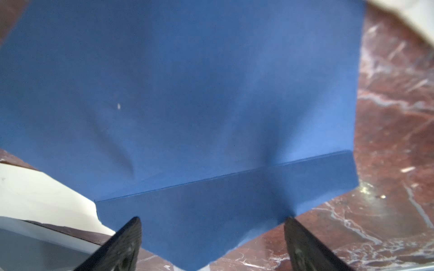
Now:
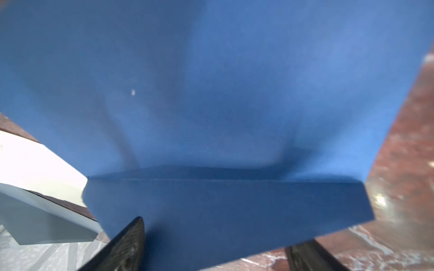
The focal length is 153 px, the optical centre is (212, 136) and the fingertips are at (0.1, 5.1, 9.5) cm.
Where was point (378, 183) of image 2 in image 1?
[365, 186]
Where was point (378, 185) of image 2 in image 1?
[365, 188]
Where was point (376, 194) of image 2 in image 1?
[364, 195]
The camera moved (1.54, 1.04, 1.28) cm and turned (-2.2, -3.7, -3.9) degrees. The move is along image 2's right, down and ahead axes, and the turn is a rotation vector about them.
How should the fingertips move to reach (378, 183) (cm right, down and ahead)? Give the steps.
Match in image 1: (365, 186)
Lens distortion: small, but non-square pixels can throw off triangulation
Depth ≈ 7.8 cm
Right of the camera ≈ 8.5 cm
Down from the camera ≈ 2.2 cm
From the fingertips = (right, down, depth) - fingertips = (8.5, 2.2, 7.8) - (0.1, 5.1, 9.5) = (8.4, -2.9, -1.7) cm
Between the fingers? no
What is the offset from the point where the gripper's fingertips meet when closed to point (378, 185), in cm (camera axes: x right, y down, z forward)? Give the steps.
Match in image 1: (365, 188)
Lens distortion: small
Corrected for the turn = (365, 188) rotated by (2.2, 3.7, 3.9) degrees = (380, 196)
Parallax in y = 196 - 185 = 11 px
Pixels from centre = 196 - 136 = 60 px
Depth = (focal length · move down - pixels from centre · move ahead) / parallax = (153 · 1.04 - 60 · 1.28) / 11 = (159.12 - 76.8) / 11 = 82.32 / 11 = 7.5 cm
Right of the camera ≈ 8.2 cm
Down from the camera ≈ 2.2 cm
From the fingertips = (right, down, depth) - fingertips = (8.2, 2.2, 7.5) - (0.1, 5.1, 9.5) = (8.1, -2.9, -2.0) cm
Between the fingers? no
